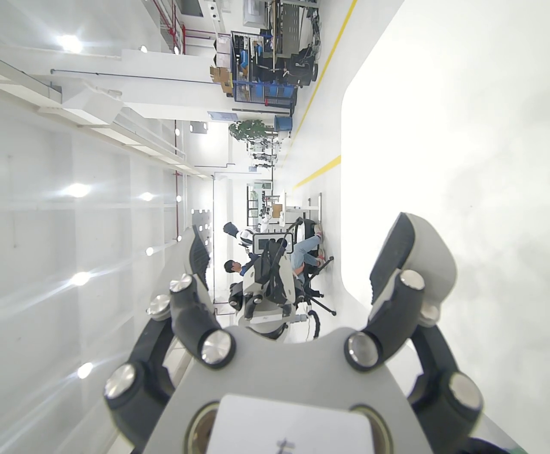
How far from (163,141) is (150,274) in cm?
403.9

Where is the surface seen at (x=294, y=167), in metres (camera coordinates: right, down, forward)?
(0.072, -1.187, 5.036)

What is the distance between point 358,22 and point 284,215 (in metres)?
2.264

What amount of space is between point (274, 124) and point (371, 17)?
3871 mm

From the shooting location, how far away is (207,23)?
221.14 inches

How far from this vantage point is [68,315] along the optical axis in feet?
11.683

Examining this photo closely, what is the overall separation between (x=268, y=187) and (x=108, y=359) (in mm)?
5927

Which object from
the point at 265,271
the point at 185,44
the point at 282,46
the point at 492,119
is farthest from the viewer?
the point at 185,44

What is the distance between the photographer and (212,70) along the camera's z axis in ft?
14.074

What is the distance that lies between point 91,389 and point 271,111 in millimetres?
7228

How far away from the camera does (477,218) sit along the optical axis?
21.9 cm

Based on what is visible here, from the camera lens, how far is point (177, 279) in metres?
0.084

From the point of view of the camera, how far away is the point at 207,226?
704.4 cm

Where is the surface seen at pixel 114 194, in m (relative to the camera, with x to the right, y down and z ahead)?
(-4.282, -0.431, 4.636)

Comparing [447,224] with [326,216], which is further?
[326,216]

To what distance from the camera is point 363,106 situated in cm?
46.8

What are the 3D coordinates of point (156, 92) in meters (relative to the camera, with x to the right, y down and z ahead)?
(-3.167, -2.812, 4.501)

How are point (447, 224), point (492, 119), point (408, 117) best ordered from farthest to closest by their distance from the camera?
point (408, 117)
point (447, 224)
point (492, 119)

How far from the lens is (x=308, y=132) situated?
3.727m

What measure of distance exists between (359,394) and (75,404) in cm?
639.2

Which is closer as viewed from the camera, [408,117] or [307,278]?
[408,117]

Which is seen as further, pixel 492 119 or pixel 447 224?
pixel 447 224

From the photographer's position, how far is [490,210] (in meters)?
0.206
